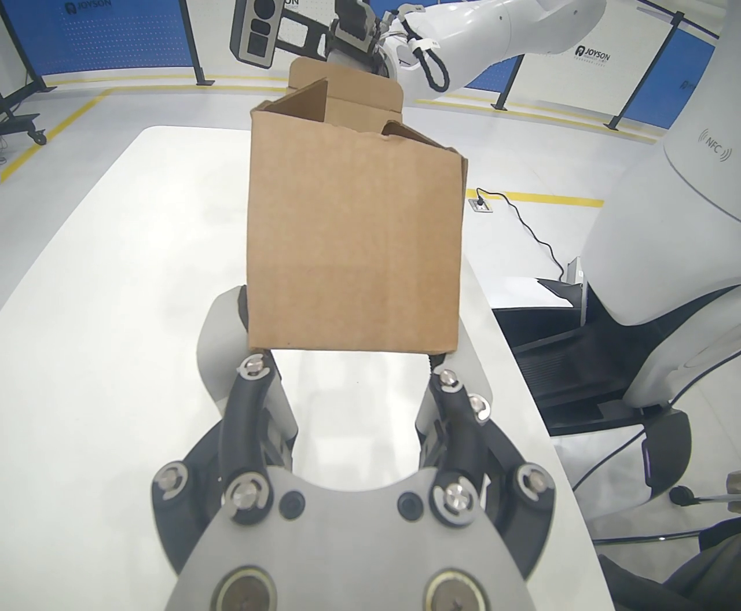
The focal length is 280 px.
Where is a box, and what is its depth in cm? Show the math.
Location: (356, 209)
Opposite edges: (248, 202), (462, 209)
Span in the image = √((462 - 248)² + (209 - 202)²) = 214 px
Physical span ≈ 7.6 cm
Depth = focal length · physical span / span in the image = 280 · 7.6 / 214 = 9.9 cm
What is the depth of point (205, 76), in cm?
241.7
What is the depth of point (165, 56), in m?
2.225
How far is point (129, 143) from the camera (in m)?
1.703
